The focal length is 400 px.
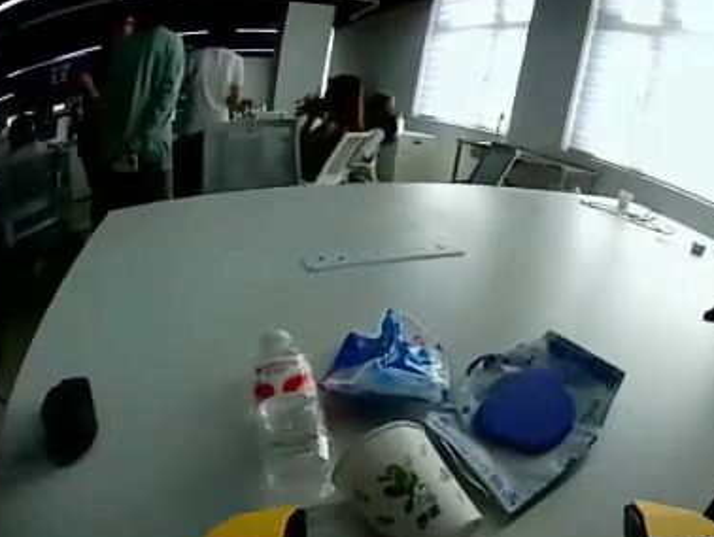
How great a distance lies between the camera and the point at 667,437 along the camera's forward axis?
28.4 cm

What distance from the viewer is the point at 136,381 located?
1.195 feet

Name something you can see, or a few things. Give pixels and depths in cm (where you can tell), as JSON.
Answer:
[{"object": "white paper cup", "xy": [408, 490], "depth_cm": 20.2}, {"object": "clear water bottle", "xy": [289, 405]}, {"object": "crumpled blue packet", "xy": [390, 360], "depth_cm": 32.0}, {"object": "printed plastic bag", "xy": [578, 384], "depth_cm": 33.5}, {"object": "black mouse", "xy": [70, 420]}, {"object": "white strip", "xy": [384, 256], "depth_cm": 68.3}]

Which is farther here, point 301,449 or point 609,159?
point 609,159

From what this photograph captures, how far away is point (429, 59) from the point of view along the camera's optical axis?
4.280m

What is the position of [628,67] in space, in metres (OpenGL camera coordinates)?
(1.768, 1.570, -2.121)

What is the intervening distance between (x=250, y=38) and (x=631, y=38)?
5184mm

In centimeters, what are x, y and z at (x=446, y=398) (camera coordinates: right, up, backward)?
(7.2, -10.6, -30.9)

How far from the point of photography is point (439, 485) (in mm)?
205

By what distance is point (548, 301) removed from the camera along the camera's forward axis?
0.559 m

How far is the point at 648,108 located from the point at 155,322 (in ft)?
9.593

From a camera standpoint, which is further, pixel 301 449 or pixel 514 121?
pixel 514 121

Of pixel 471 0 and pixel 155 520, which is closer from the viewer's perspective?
pixel 155 520

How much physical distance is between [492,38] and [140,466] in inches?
165.20

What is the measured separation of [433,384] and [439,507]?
0.122 meters

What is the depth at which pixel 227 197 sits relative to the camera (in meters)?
1.050

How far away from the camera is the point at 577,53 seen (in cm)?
246.2

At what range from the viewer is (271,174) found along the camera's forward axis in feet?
5.802
